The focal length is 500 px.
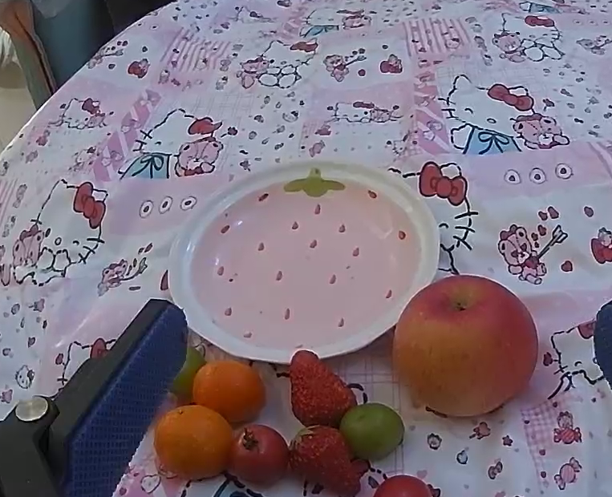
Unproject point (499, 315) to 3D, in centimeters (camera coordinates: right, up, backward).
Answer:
(9.8, -3.7, -24.1)

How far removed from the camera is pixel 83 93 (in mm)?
543

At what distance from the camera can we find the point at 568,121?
0.406m

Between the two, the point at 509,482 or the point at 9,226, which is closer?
the point at 509,482

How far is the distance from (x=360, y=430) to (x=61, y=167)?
1.301 ft

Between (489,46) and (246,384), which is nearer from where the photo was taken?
(246,384)

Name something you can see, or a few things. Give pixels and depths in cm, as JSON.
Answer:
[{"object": "pink strawberry-shaped plate", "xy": [411, 216], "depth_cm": 36.7}, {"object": "red apple", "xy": [465, 345], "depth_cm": 23.6}]

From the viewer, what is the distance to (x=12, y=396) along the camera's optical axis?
0.310 metres

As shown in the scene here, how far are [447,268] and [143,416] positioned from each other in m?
0.283

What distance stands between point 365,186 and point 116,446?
34.4cm

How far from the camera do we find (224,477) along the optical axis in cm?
24.5

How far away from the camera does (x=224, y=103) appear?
553 mm

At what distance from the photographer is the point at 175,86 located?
57.6cm

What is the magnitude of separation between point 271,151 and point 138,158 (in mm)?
137

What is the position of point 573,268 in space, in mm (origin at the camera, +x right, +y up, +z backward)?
(182, -20, -308)

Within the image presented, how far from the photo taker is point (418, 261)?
34.0cm

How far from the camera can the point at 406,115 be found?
47.2cm

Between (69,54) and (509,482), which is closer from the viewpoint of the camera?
(509,482)
